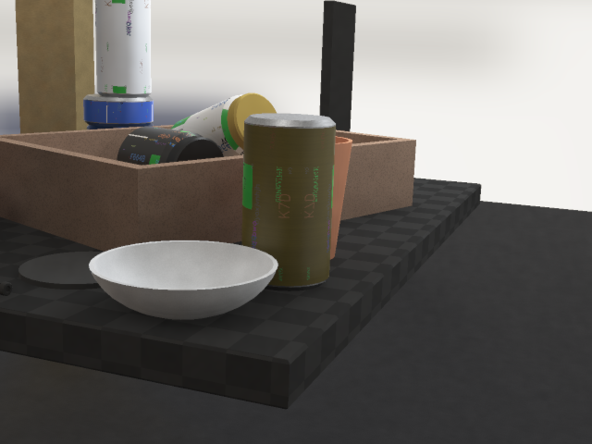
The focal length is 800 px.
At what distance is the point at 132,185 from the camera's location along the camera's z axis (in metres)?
0.63

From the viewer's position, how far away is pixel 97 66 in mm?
972

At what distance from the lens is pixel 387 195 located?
0.87 m

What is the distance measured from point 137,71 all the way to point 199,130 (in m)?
0.16

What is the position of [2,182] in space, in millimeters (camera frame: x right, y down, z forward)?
(-282, -38, 768)

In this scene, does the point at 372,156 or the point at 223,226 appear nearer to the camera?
the point at 223,226

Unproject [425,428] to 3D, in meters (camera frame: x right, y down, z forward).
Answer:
(0.321, 0.510, 1.974)

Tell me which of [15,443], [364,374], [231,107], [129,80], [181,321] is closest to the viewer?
[181,321]

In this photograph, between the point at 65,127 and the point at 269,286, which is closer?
the point at 269,286

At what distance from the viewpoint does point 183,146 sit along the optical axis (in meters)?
0.80

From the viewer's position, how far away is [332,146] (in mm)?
568

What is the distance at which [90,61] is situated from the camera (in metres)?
2.31

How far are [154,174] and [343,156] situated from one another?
0.15 meters

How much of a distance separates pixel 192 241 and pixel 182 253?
0.038ft

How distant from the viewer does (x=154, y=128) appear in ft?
2.80

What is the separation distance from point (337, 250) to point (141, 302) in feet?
0.83

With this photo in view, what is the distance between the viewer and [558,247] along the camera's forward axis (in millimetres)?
3903
